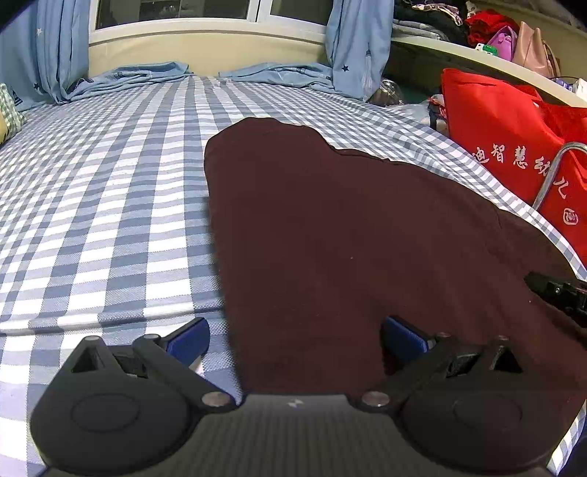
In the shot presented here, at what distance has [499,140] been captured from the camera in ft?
1.537

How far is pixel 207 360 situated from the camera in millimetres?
138

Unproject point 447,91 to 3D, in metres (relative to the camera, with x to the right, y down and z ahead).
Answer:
(0.419, -0.454, 0.571)

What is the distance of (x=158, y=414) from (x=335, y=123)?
2.092 ft

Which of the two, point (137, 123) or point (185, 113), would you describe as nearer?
point (137, 123)

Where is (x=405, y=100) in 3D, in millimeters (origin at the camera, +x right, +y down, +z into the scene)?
(498, -700, 1024)

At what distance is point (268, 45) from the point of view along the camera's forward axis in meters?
1.009

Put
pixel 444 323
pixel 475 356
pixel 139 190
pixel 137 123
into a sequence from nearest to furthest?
1. pixel 475 356
2. pixel 444 323
3. pixel 139 190
4. pixel 137 123

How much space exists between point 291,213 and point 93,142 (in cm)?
43.0

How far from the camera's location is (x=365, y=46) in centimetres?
90.2

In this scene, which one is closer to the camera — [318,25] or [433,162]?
[433,162]

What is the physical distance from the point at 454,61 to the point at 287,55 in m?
0.810

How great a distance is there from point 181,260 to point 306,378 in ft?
0.422

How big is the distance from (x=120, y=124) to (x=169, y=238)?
40.8 cm

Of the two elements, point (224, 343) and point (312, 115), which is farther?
point (312, 115)

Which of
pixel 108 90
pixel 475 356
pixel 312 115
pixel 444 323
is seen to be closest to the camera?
pixel 475 356

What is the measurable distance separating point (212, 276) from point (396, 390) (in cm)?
15.2

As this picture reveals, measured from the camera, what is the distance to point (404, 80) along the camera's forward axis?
1.135 metres

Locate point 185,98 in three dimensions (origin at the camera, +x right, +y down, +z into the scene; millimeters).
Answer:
(-306, -431, 614)

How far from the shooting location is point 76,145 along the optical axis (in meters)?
0.333

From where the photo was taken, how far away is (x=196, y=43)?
88.4cm

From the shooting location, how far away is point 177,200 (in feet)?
0.820

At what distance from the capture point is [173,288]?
0.172 m
